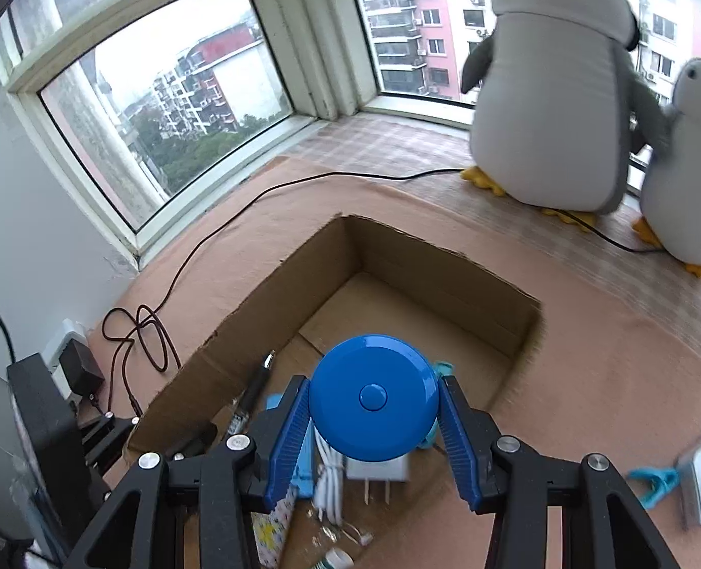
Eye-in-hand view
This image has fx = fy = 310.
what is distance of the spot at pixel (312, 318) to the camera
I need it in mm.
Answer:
258 mm.
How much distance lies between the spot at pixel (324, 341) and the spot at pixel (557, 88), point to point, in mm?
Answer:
285 mm.
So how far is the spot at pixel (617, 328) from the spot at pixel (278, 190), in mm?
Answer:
420 mm.
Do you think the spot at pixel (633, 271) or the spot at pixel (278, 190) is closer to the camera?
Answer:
The spot at pixel (633, 271).
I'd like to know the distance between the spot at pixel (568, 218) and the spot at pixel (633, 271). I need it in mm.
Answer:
86 mm.
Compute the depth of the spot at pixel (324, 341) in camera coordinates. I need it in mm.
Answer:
242 mm.
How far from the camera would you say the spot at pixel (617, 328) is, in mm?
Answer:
181 mm.
